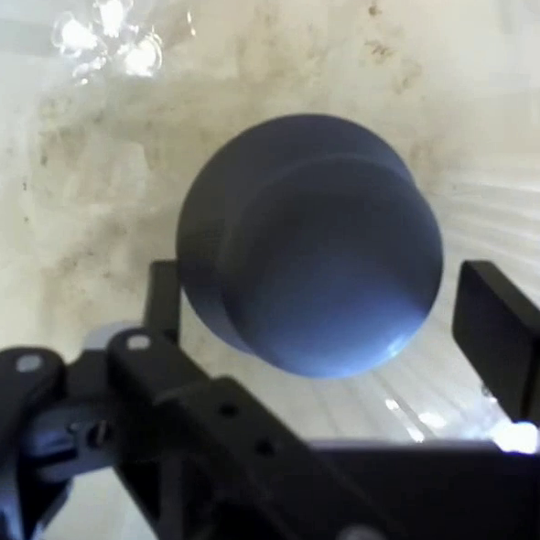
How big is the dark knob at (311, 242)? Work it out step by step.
Actual span: about 6.4 cm
Edge pixels: (192, 186), (435, 301)
Span in the image = sqrt((435 - 192)^2 + (301 - 186)^2) = 269 px
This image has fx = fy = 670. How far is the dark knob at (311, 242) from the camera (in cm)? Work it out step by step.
Depth = focal length * actual span / span in the image = 670 * 6.4 / 269 = 15.9 cm
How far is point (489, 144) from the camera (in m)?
0.27
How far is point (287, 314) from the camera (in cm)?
15.0
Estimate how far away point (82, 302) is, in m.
0.27
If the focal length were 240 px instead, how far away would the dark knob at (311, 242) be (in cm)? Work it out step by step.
Depth = focal length * actual span / span in the image = 240 * 6.4 / 269 = 5.7 cm
